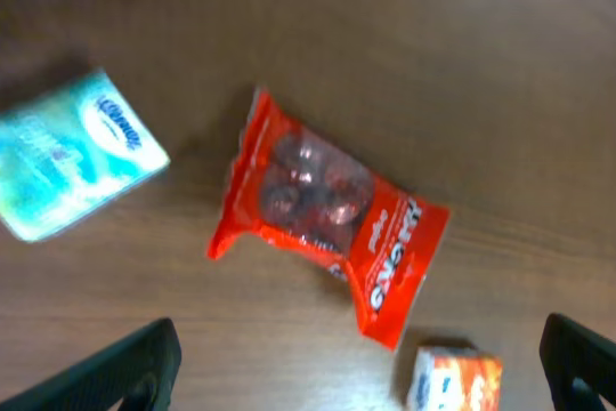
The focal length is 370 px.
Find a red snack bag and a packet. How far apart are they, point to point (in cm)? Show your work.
Red snack bag: at (307, 199), depth ≈ 22.8 cm
Packet: at (79, 150), depth ≈ 18.0 cm
Offset in the image plane ≈ 10.8 cm
Depth offset = 22.8 - 18.0 = 4.8 cm
Distance = √(offset in the image plane² + depth offset²) = √(10.8² + 4.8²) = 11.8 cm
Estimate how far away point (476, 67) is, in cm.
35.2
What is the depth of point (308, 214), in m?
0.227
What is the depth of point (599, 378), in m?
0.073
